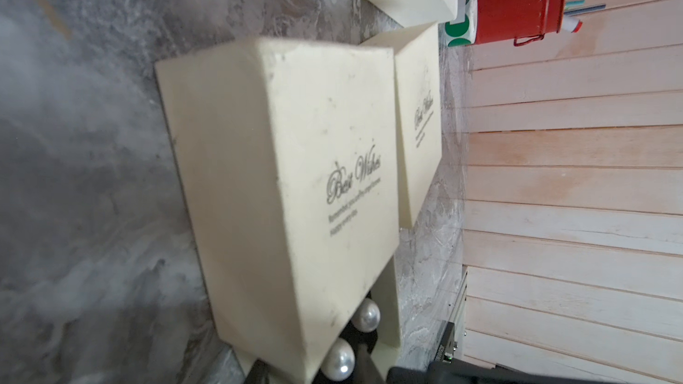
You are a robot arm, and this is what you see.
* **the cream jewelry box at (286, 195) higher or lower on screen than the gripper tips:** Higher.
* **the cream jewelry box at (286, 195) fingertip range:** 57 millimeters.
